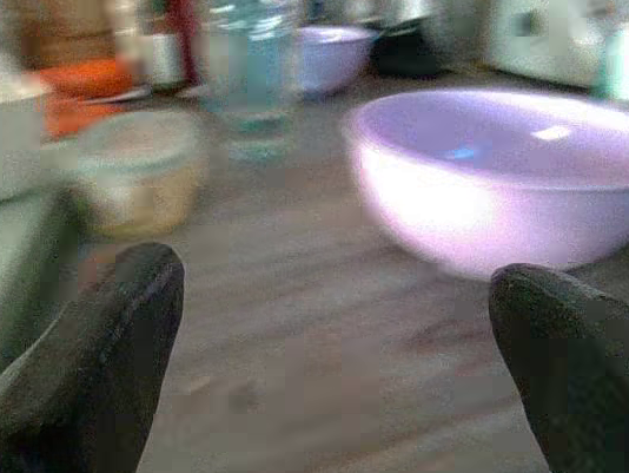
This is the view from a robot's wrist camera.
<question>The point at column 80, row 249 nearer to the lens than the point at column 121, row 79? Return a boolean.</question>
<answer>true</answer>
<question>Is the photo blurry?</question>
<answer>Yes, it's quite blurry.</answer>
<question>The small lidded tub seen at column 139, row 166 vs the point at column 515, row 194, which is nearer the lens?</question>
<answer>point at column 515, row 194</answer>
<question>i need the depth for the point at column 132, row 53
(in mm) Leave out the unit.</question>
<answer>511</answer>
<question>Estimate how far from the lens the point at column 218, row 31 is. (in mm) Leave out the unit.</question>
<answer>344</answer>
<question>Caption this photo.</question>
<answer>A gripper's two dark fingers reach over a cluttered countertop with bowls and containers.</answer>
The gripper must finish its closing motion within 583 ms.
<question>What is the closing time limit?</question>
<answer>The gripper must finish closing within 583 ms.</answer>
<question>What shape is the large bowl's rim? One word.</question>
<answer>Round</answer>
